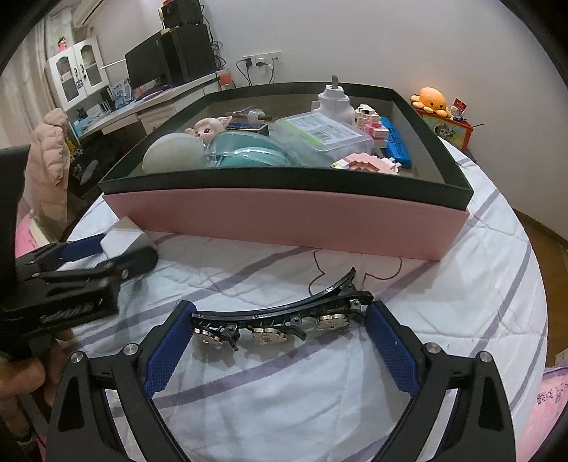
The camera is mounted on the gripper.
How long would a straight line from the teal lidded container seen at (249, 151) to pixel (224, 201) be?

0.041 metres

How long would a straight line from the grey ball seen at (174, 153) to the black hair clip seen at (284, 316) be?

0.121 metres

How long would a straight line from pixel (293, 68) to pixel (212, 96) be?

1.027 metres

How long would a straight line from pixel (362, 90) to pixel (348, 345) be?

0.295 metres

